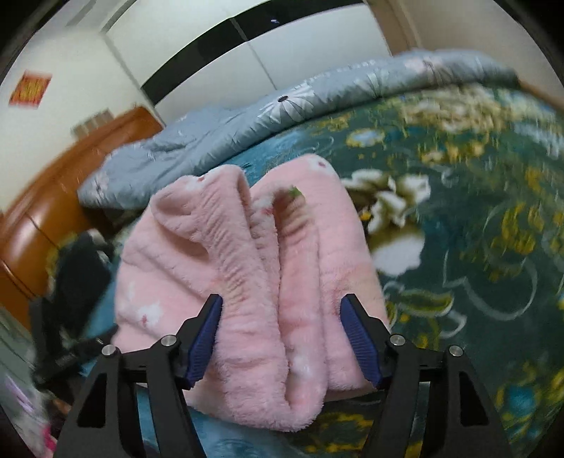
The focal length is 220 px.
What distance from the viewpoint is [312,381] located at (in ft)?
0.269

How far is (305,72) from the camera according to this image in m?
1.286

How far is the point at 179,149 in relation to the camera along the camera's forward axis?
908 millimetres

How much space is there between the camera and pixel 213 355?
0.085 m

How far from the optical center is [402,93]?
0.392 meters

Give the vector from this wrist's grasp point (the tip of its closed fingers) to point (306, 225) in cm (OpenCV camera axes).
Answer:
(1.5, -4.7, 0.5)

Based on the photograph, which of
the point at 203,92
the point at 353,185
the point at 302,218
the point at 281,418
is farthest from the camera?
the point at 203,92

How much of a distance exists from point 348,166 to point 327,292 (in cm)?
21.8

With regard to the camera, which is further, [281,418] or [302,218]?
[302,218]

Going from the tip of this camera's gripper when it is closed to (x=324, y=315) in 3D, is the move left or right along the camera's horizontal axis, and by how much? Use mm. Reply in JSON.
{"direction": "right", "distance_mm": 22}

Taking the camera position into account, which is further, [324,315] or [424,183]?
[424,183]

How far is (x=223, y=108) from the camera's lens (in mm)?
1391

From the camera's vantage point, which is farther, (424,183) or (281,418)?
(424,183)

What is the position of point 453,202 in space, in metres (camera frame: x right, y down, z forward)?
(0.161, -0.038, 0.152)

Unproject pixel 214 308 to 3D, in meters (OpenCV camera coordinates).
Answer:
(-0.031, 0.031, 0.095)

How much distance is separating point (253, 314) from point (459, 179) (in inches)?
9.18

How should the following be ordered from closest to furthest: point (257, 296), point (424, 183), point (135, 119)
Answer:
1. point (257, 296)
2. point (424, 183)
3. point (135, 119)

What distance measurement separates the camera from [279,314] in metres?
0.106

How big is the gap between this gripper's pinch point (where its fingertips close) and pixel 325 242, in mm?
45

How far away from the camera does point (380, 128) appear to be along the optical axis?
31.3cm

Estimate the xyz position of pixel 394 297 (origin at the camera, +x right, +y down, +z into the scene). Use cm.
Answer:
(8.0, 3.9, 13.4)

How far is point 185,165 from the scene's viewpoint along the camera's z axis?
0.661 meters

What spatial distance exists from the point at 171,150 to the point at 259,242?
1.060 m

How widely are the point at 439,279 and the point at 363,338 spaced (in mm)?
91

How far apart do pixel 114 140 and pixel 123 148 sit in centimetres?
36.6

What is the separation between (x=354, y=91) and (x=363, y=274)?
522mm

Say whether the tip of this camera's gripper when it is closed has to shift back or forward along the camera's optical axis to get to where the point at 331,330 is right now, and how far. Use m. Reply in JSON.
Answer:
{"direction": "back", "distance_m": 0.027}
